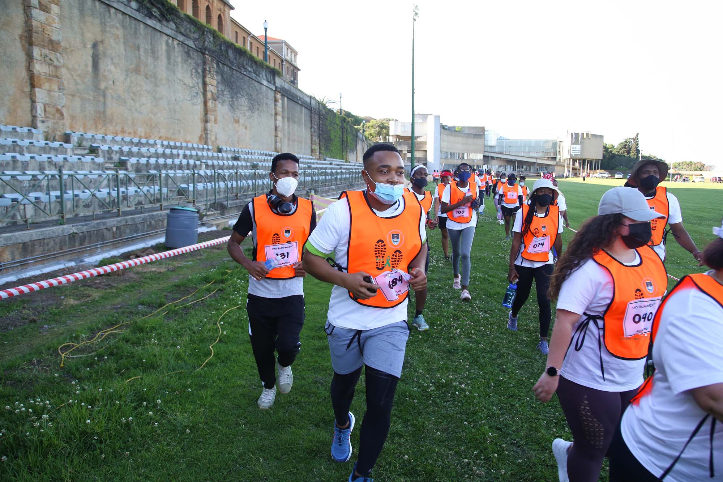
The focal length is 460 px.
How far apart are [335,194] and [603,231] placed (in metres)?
25.1

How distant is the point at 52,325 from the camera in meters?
5.90

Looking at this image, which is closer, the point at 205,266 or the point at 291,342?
the point at 291,342

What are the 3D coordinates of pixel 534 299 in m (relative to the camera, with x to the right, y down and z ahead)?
(2.97, 1.00, 7.91)

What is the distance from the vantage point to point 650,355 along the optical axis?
5184mm

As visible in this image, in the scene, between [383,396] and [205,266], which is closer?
[383,396]

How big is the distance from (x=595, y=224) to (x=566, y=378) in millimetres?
973

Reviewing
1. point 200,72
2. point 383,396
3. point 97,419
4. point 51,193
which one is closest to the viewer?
point 383,396

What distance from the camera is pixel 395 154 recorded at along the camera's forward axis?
10.6ft

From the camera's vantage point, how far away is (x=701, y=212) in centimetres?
2466

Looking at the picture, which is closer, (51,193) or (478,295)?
(478,295)

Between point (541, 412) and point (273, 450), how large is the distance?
2.38m

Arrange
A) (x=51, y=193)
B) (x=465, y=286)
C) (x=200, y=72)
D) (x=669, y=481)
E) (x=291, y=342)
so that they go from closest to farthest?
(x=669, y=481) → (x=291, y=342) → (x=465, y=286) → (x=51, y=193) → (x=200, y=72)

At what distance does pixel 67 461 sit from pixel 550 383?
3.20 m

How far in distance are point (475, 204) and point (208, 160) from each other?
14458 millimetres

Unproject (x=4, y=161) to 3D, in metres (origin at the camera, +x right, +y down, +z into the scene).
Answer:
(-7.86, -1.76, 10.16)

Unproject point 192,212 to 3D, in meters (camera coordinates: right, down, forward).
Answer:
(-3.93, -0.67, 10.71)

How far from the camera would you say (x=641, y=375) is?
2809mm

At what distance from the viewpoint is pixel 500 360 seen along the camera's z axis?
17.2ft

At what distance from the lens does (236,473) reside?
3256mm

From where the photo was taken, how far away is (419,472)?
3336 mm

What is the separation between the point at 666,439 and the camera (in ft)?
6.05

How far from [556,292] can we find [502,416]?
1.61 meters
